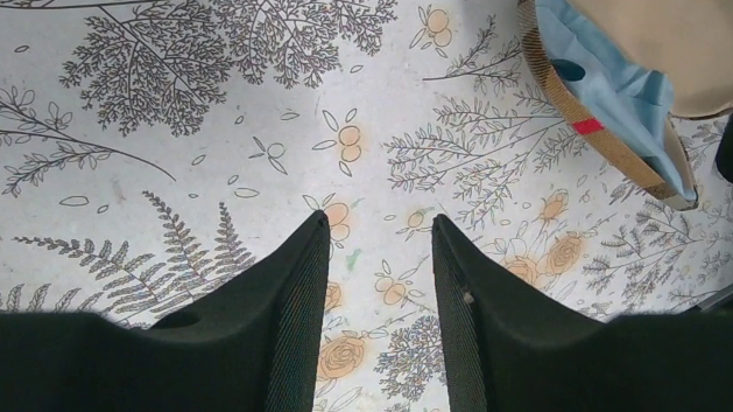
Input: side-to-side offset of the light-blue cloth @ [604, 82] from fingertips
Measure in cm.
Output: 9.0 cm right.
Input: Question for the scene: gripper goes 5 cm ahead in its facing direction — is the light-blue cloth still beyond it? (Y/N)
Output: Y.
